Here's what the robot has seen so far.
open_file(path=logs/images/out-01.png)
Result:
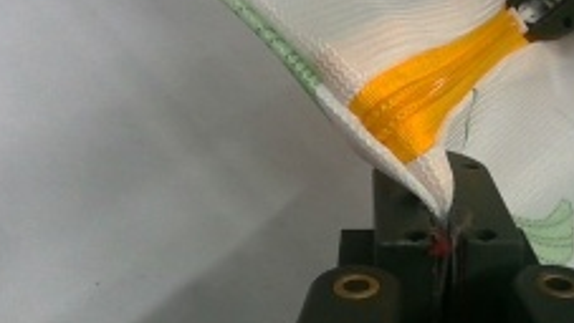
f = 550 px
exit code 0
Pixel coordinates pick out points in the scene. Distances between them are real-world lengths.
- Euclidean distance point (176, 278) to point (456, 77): 107 millimeters
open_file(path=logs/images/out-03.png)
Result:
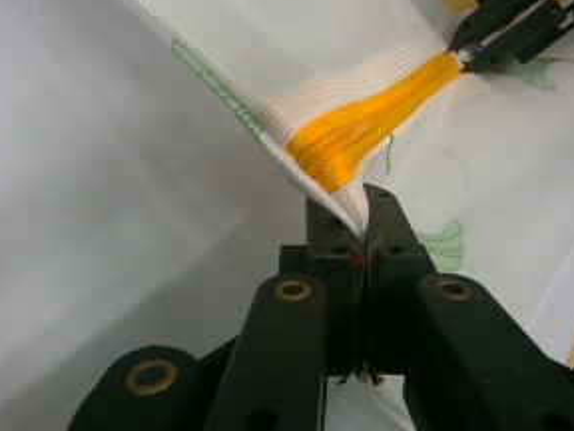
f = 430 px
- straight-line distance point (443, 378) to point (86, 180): 109 millimeters
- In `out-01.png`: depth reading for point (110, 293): 119 millimeters
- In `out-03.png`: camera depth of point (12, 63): 133 millimeters
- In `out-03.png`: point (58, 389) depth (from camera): 107 millimeters
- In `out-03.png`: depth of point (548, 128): 218 millimeters
